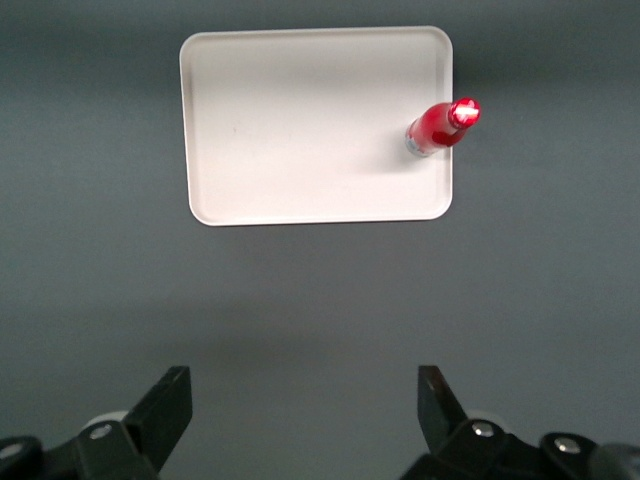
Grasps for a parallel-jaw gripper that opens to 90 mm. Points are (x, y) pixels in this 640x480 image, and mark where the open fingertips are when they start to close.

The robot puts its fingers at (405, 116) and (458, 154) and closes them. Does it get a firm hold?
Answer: No

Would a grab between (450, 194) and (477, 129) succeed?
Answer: No

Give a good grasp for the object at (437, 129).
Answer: [[437, 97], [461, 146]]

